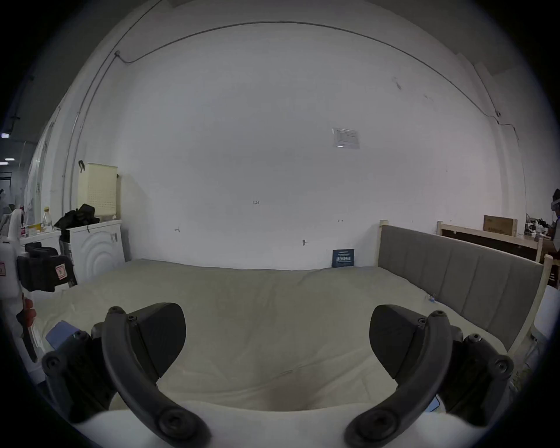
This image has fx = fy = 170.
What's the camera's distance to the point at 286,86?
103.6 centimetres

What's the depth to the point at 384,99?
104.8 centimetres

Give me the depth of the point at 185,141.
106.7 centimetres

Estimate the true distance between the point at 384,99 and the point at 317,89.
67.1 centimetres

Report the depth value at the point at 173,288.
72.0 centimetres

